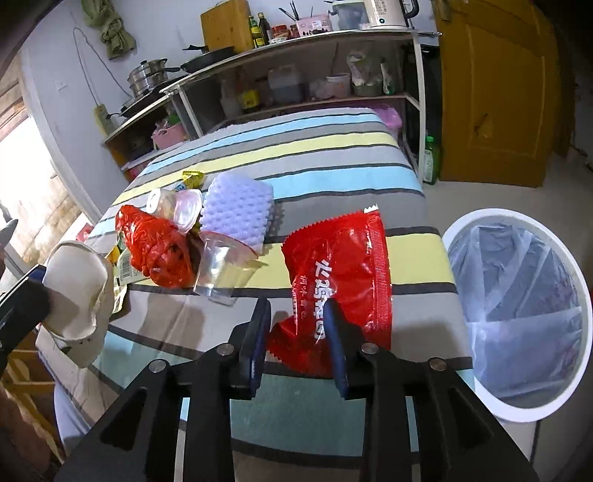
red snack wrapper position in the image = (341,282)
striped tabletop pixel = (334,148)
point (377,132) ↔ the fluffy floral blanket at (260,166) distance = fluffy floral blanket not visible
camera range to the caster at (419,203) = not found
